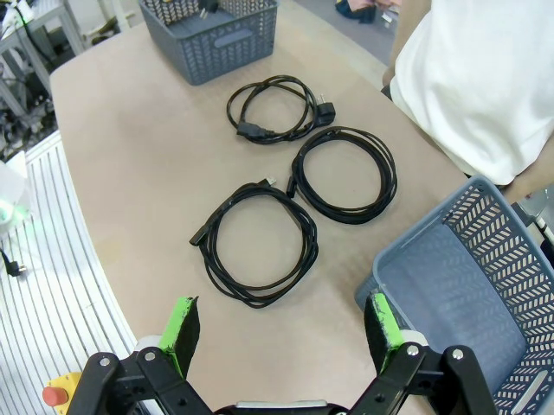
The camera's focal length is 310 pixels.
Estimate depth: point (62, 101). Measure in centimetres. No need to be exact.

58

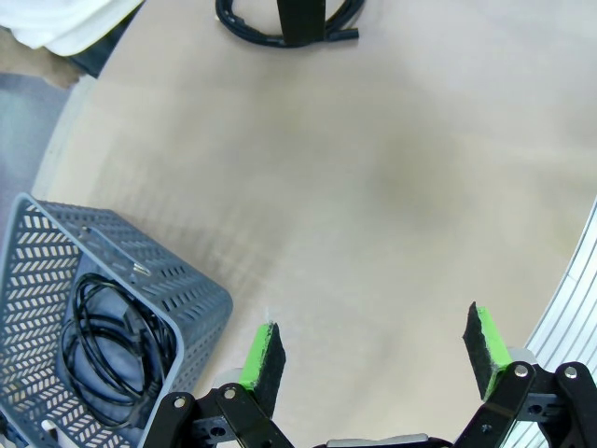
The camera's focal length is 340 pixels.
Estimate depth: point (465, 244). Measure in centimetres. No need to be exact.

30

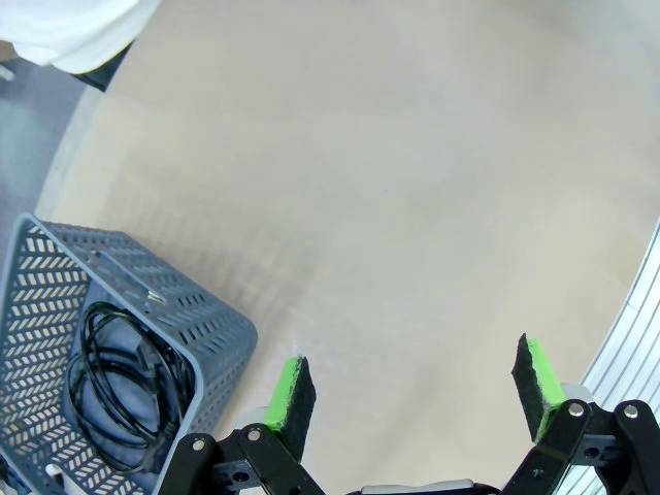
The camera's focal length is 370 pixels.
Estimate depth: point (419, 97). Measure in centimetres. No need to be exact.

31

